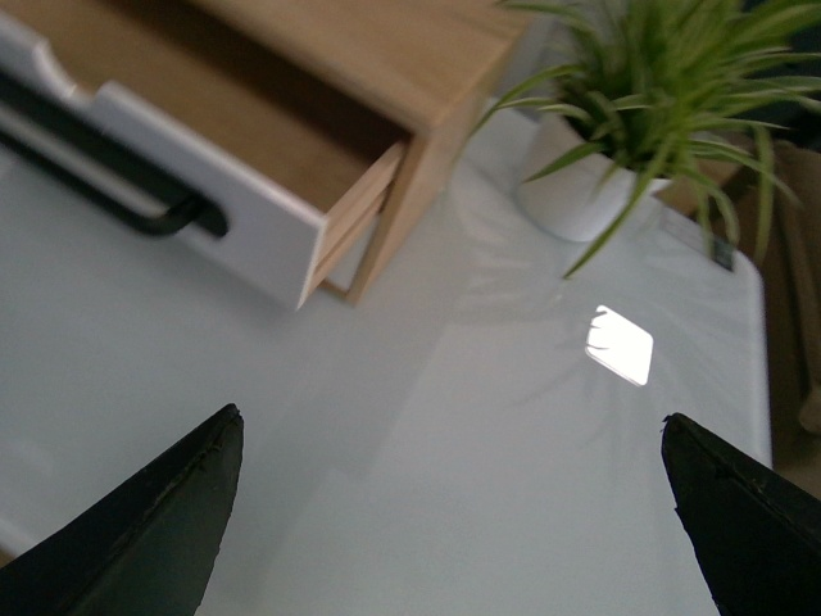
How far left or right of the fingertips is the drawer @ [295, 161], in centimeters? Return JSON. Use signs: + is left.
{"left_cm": 9.4}
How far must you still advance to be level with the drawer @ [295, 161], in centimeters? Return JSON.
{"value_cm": 30.5}
